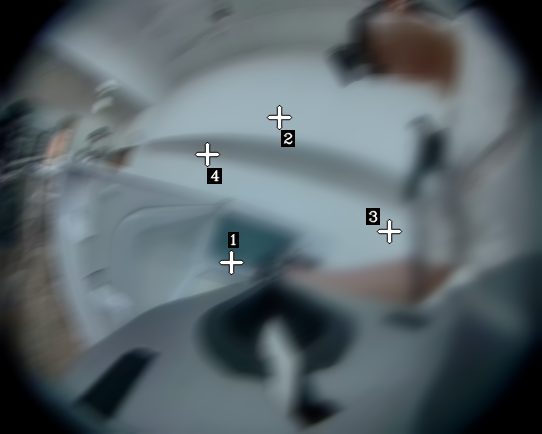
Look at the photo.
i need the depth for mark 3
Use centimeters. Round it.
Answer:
Somewhere near 64 cm.
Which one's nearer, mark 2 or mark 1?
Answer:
Mark 1 is nearer the lens.
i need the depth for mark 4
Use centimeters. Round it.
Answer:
It's about 110 cm away.
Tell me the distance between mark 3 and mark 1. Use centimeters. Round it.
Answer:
Around 92 cm, point to point.
